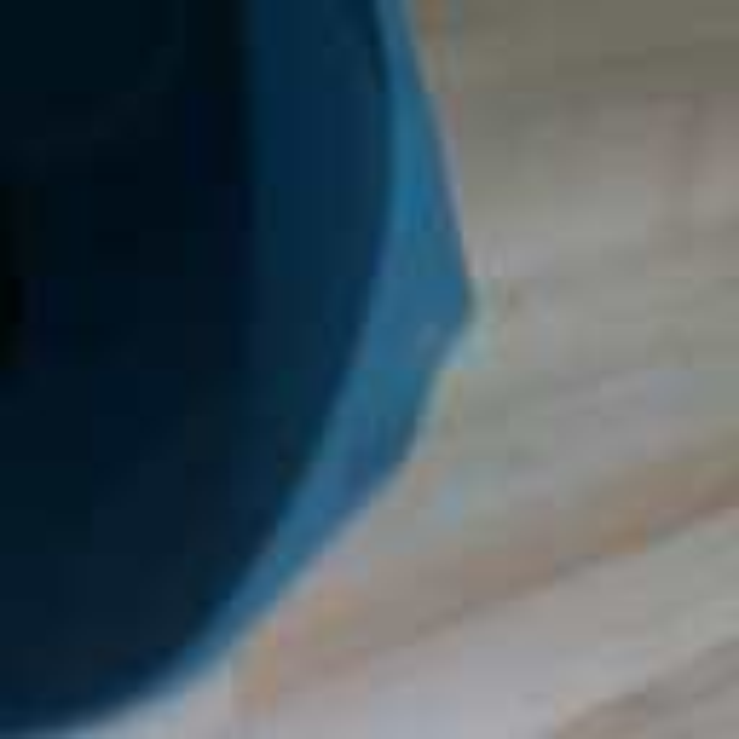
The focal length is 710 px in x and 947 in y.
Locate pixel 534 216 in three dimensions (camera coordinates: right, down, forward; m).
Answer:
(0.044, -0.030, 0.192)

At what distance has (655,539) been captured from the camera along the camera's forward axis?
282 millimetres

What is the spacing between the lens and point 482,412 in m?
0.217

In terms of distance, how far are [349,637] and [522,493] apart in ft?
0.223

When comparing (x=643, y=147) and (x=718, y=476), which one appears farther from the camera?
(x=718, y=476)

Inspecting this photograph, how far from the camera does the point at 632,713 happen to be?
33.4 cm

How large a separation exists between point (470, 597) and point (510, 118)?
0.131m

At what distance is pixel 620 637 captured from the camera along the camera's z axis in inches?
11.90

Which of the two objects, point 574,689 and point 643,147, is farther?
point 574,689

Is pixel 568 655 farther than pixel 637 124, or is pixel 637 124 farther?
pixel 568 655

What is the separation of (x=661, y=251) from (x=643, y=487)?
0.078 meters

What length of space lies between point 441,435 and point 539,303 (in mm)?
41

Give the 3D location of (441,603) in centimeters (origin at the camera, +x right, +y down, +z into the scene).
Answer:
(2.5, 6.1, 24.7)

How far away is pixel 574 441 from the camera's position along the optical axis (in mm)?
238

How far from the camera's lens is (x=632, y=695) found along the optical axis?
32.7 cm

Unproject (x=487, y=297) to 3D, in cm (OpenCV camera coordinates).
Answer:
(3.3, -1.5, 19.9)

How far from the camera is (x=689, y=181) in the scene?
0.207 m

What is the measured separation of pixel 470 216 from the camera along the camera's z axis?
186 mm

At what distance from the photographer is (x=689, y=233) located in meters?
0.216

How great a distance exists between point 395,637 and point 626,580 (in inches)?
4.00

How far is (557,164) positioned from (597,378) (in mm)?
64
